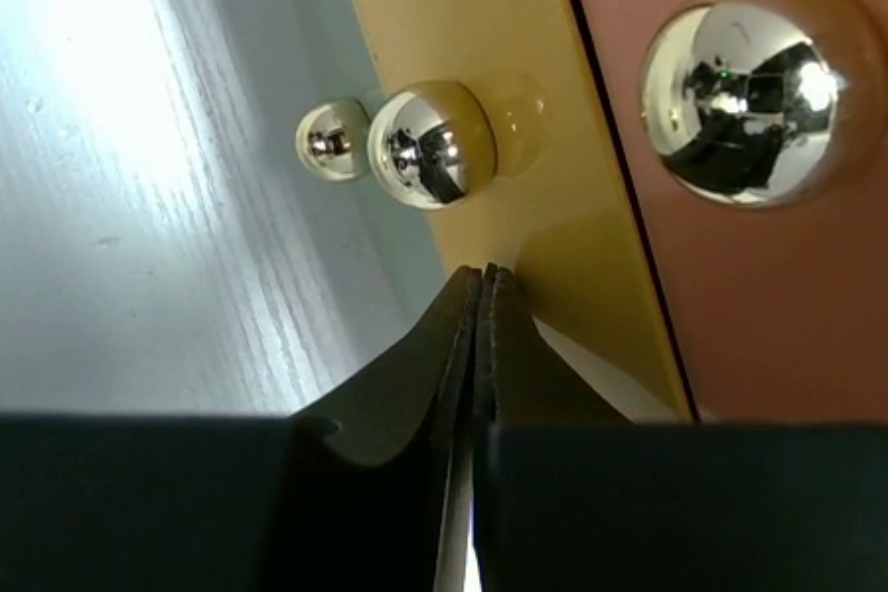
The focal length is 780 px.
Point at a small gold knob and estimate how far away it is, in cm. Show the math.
Pixel: (433, 152)
Endpoints: (371, 169), (487, 123)
Size in pixels = sqrt((487 - 371)^2 + (169 - 123)^2) = 125 px
Actual size: about 2.1 cm
Distance = focal length * actual size / size in pixels = 780 * 2.1 / 125 = 13.1 cm
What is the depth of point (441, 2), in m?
0.134
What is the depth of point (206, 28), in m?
0.245
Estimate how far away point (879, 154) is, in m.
0.071
